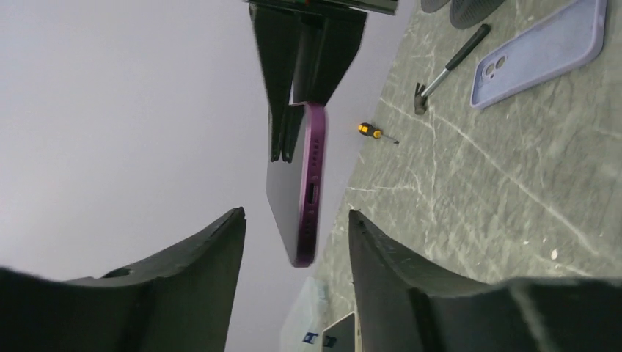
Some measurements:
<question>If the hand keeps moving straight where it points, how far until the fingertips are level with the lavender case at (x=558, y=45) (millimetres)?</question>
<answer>234 millimetres.</answer>
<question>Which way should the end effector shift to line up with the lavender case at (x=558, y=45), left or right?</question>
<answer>Right.</answer>
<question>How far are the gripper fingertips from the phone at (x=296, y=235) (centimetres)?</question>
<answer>2.2 centimetres.</answer>
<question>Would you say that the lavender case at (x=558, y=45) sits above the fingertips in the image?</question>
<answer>Yes.</answer>
